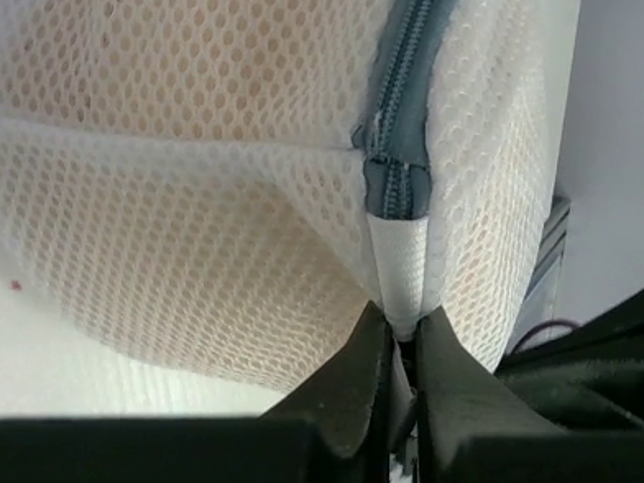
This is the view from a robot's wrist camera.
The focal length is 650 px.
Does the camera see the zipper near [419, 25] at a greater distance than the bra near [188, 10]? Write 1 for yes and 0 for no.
0
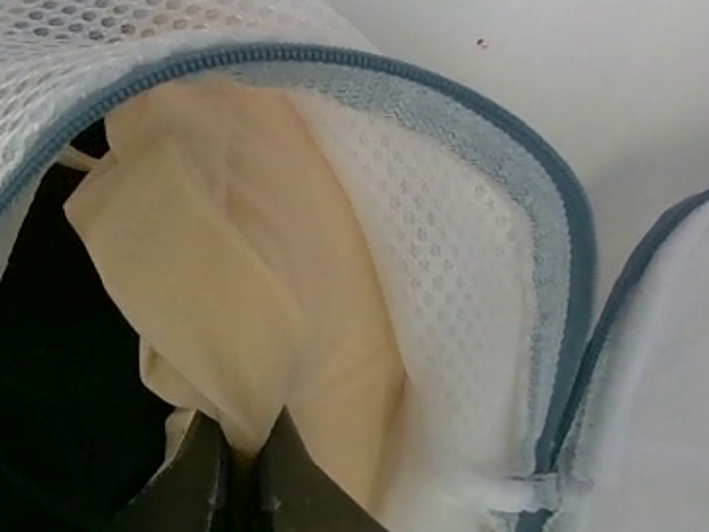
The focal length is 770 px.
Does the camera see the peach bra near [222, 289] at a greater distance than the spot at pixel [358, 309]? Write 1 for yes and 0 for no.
0
